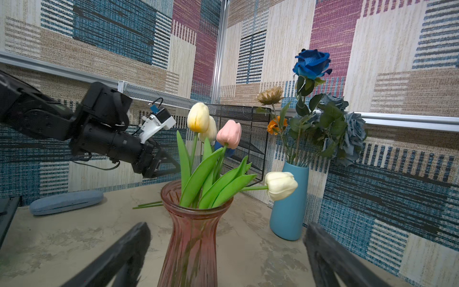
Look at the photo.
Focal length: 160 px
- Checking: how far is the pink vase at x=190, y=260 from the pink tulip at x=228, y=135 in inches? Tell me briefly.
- Around 6.4 inches, point to point.
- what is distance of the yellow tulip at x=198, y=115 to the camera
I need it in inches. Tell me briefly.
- The camera is 9.7 inches from the yellow tulip at x=198, y=115.
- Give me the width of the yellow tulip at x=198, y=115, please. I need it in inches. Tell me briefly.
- The yellow tulip at x=198, y=115: about 1.3 inches.
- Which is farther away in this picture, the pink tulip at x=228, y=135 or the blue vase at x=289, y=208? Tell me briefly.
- The blue vase is the farther one.
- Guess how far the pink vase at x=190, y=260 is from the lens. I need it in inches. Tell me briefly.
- Approximately 8.1 inches.
